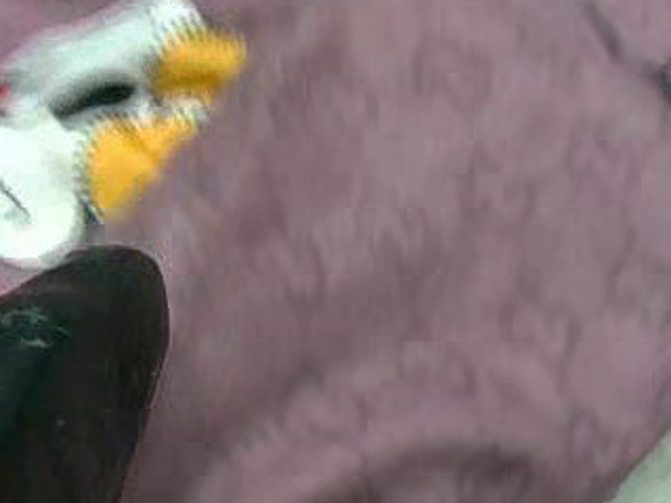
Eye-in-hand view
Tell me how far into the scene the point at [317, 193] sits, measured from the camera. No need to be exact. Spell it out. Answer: One hundred ninety-four millimetres
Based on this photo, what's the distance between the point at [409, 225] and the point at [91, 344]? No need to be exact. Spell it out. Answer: One hundred twenty millimetres
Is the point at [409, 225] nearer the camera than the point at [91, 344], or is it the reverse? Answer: The point at [91, 344]
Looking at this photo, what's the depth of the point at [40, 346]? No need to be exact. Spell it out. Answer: Seventy-one millimetres
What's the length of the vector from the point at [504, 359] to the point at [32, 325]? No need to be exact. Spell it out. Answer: One hundred nineteen millimetres
